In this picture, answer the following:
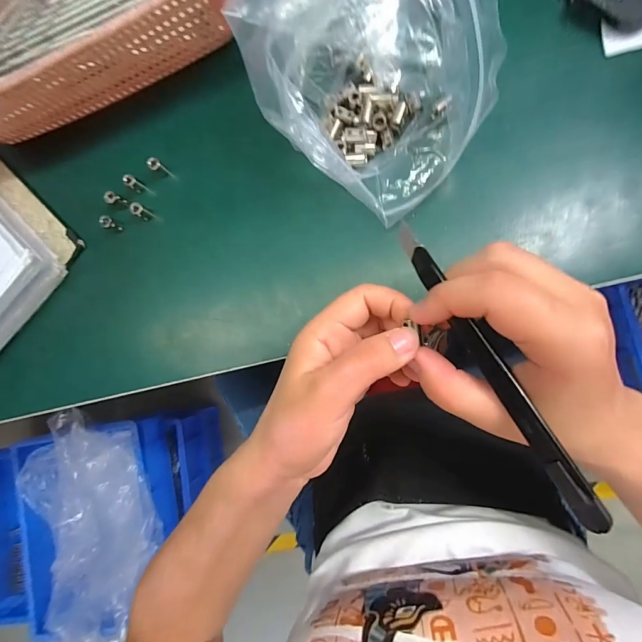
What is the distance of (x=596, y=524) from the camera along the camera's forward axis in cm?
14.2

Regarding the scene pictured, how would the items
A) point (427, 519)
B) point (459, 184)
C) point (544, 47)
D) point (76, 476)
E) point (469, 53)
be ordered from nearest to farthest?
point (469, 53) < point (427, 519) < point (544, 47) < point (459, 184) < point (76, 476)

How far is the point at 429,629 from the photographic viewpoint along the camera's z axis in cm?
19.8

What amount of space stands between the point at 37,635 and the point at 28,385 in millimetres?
749

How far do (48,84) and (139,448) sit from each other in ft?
2.172

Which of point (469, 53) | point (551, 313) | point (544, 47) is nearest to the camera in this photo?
point (551, 313)

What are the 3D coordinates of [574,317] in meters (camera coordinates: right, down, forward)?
(0.098, -0.001, 0.139)

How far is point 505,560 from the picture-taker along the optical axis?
23.8 cm

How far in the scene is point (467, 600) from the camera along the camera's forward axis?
20.7 cm

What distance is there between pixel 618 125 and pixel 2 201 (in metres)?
0.629

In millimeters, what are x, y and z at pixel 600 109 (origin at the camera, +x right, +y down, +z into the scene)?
(319, -242, 412)

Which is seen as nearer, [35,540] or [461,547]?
[461,547]

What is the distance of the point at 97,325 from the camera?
0.314m

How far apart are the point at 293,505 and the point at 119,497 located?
473 millimetres

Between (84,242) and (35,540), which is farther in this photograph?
(35,540)

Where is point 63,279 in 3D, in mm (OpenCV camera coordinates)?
(-217, -35, 303)

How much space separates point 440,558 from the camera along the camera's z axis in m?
0.264

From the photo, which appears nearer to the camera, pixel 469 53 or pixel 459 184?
pixel 469 53

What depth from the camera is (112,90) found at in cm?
28.5

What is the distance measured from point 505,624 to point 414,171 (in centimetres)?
27.8

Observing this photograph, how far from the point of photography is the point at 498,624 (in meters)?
0.191

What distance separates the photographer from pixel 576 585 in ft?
0.664

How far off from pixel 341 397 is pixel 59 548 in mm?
889
